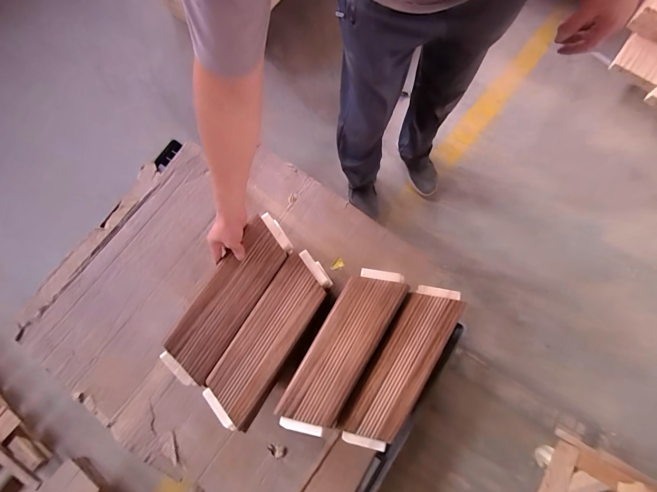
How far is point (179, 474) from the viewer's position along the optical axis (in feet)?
3.068

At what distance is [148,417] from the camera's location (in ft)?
3.137

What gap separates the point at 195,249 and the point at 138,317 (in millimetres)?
289

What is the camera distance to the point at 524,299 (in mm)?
1150

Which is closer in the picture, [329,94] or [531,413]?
[531,413]

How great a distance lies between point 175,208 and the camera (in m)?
1.103

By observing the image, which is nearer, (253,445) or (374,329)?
(374,329)

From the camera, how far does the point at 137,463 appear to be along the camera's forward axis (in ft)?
3.766

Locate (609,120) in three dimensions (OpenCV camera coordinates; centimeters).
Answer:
(122.5, -54.8, 133.0)

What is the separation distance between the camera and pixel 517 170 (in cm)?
129.1

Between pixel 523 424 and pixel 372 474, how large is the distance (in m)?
0.562

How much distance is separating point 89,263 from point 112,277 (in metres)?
0.096

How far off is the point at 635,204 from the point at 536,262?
21.84 inches

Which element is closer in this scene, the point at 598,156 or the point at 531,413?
the point at 531,413

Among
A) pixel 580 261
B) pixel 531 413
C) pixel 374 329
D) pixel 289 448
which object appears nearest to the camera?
pixel 374 329

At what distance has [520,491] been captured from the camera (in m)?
1.002

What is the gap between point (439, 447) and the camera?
1.057 m

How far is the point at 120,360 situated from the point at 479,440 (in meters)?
1.230

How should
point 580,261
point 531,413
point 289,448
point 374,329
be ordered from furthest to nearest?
point 580,261 → point 531,413 → point 289,448 → point 374,329

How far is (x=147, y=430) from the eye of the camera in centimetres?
94.6

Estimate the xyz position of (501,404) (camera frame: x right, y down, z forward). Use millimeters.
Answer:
(597, 550, 1056)

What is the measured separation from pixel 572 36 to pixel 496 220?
0.821 m

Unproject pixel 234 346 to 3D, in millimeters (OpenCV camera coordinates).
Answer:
(-203, 218, 663)
